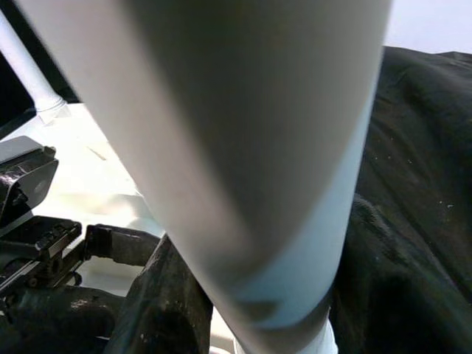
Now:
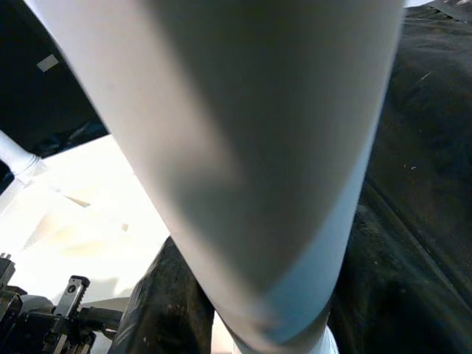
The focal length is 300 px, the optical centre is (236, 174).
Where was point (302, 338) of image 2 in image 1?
on the gripper
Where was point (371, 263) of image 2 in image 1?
on the gripper
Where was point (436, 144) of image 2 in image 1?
[461, 192]
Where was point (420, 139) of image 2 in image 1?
[446, 184]
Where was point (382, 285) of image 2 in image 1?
on the gripper
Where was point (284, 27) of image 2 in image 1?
out of view
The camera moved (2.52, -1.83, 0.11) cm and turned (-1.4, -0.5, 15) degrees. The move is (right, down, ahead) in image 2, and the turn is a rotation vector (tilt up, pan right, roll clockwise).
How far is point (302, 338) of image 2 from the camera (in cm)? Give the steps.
In image 1: it moves with the camera, so can't triangulate
Depth ≈ 6.8 cm
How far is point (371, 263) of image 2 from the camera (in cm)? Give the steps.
In image 1: it moves with the camera, so can't triangulate
Depth ≈ 6.0 cm
